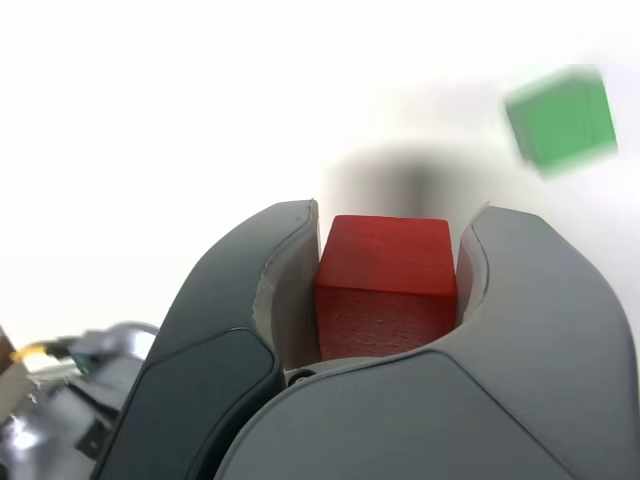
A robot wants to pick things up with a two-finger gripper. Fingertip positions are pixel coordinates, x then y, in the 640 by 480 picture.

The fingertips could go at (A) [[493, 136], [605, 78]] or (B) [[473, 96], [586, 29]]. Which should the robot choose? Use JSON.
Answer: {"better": "A", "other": "slips"}

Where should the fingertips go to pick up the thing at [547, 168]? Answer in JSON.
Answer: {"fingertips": [[485, 154], [625, 77]]}

